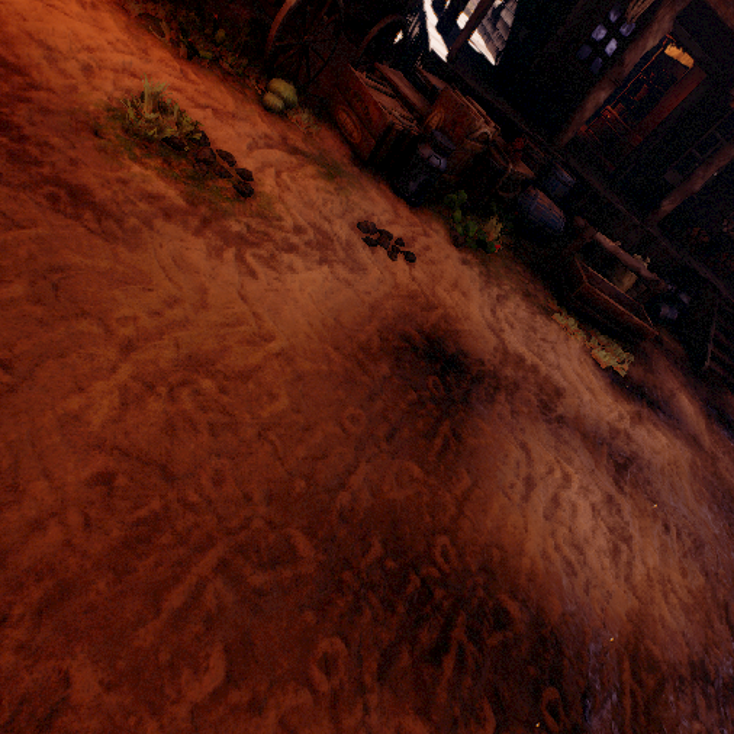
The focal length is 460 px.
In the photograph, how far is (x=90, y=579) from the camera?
1738mm

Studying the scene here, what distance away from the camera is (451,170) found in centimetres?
607

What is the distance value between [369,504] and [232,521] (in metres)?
0.81

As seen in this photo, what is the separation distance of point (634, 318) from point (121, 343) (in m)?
6.36

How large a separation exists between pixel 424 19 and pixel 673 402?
891 cm

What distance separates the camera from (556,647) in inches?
107

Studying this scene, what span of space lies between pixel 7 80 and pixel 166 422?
2.72 m

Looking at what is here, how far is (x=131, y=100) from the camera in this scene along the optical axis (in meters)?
3.89

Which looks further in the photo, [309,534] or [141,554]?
[309,534]

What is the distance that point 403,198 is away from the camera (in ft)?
18.6

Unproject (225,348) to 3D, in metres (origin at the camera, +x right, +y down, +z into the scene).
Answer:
(-0.84, -0.10, 2.81)

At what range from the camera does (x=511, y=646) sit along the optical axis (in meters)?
2.56

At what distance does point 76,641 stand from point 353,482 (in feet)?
4.75

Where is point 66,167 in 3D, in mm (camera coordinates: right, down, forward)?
(-1878, -1236, 3042)

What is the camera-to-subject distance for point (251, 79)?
533 cm

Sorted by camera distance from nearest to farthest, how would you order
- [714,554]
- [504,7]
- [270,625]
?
1. [270,625]
2. [714,554]
3. [504,7]

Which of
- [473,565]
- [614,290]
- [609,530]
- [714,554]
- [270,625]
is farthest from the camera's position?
[614,290]

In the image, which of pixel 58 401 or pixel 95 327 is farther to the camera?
pixel 95 327

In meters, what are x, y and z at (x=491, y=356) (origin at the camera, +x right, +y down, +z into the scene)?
(1.22, -0.09, 4.52)

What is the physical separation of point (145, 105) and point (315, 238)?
156 centimetres

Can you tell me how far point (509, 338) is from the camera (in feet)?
16.3

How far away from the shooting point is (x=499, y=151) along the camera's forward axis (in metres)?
6.23

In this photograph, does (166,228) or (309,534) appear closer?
(309,534)
